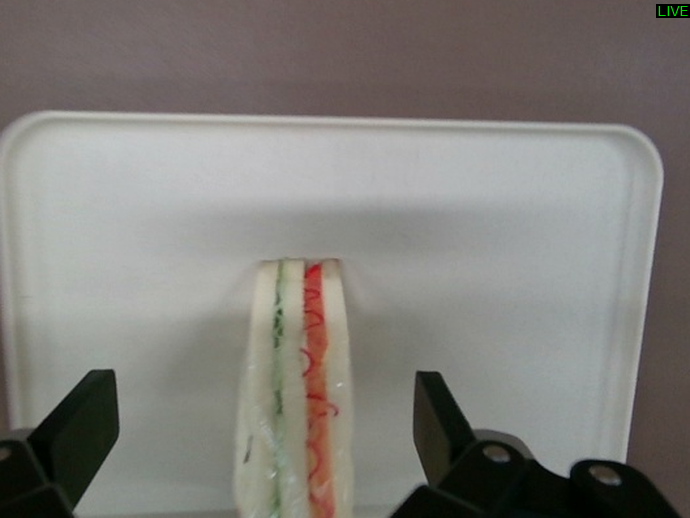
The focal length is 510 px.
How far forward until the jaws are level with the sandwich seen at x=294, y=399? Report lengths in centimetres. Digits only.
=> 5.4
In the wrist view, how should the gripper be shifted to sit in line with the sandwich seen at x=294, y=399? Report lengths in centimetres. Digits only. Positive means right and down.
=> [+0.7, +3.8]
